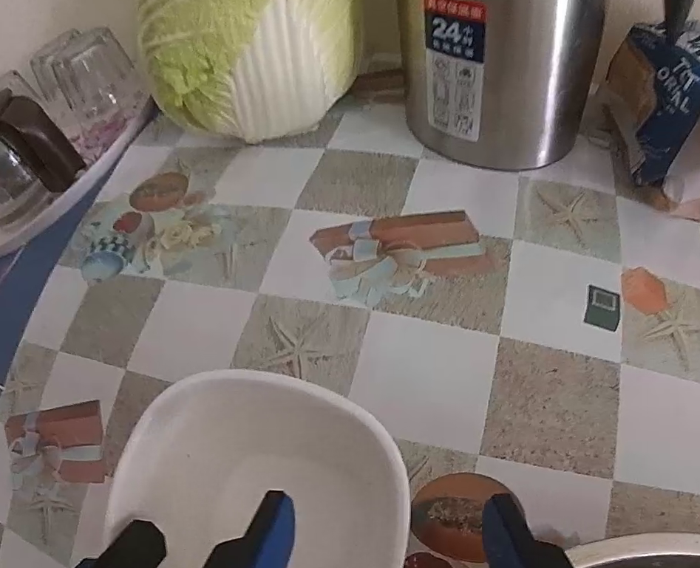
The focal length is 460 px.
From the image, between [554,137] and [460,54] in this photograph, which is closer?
[460,54]

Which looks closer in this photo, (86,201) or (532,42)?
(532,42)

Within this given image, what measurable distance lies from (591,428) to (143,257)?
0.287 m

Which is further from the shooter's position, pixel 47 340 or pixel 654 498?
pixel 47 340

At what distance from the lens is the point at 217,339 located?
24.1 cm

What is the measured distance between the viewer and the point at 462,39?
0.217 m

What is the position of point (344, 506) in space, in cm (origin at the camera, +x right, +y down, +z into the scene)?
(-0.4, 9.8, 18.5)

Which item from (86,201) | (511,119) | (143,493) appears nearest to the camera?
(143,493)

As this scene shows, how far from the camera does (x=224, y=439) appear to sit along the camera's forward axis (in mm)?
181

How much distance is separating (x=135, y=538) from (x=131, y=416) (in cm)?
10.1

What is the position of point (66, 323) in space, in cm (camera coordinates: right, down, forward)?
(-19.5, 1.7, 26.9)

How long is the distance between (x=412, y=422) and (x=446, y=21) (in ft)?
0.692

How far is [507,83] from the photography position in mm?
231

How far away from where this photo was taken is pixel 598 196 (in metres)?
0.261

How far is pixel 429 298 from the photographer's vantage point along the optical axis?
235 mm

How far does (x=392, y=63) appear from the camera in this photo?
368 mm

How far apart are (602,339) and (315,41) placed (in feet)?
0.762

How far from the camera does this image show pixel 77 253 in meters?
0.302

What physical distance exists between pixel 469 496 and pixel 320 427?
0.080 m

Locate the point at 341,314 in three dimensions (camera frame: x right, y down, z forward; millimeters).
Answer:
(-4, 16, 238)

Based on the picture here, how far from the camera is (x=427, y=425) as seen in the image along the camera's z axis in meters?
0.200

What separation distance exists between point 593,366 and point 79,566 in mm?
285

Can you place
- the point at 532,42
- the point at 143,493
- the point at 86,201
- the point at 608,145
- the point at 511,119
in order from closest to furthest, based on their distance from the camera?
the point at 143,493, the point at 532,42, the point at 511,119, the point at 608,145, the point at 86,201
